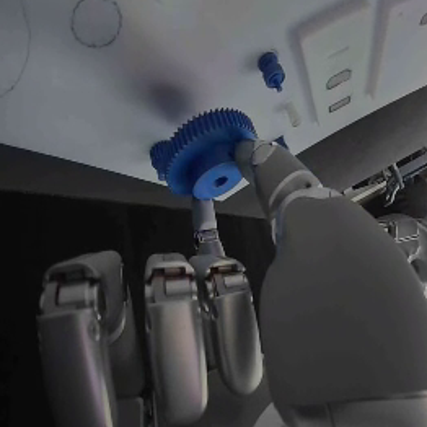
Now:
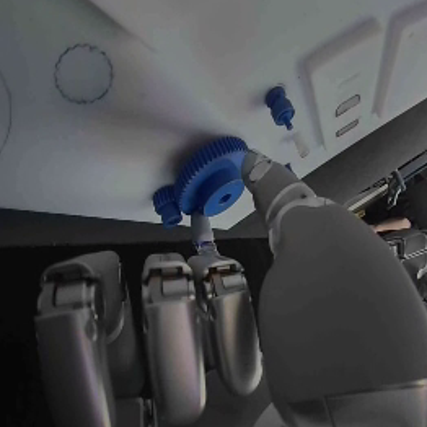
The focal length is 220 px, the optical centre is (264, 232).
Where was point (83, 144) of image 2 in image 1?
[90, 87]
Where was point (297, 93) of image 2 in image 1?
[289, 62]
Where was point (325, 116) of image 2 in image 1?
[316, 88]
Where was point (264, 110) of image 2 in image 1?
[257, 73]
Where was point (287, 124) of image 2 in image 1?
[277, 87]
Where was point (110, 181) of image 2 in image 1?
[111, 129]
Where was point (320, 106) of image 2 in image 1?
[311, 77]
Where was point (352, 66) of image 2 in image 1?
[342, 38]
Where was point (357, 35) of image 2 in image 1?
[346, 9]
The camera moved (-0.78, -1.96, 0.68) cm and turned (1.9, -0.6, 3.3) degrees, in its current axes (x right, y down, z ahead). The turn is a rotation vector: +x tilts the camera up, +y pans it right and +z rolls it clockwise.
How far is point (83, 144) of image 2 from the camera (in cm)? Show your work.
Same point in image 1: (90, 87)
Lens distortion: too large to triangulate
Depth by eye ≈ 8.2 cm
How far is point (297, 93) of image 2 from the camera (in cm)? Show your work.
Same point in image 1: (289, 62)
Lens distortion: too large to triangulate
Depth by eye ≈ 13.3 cm
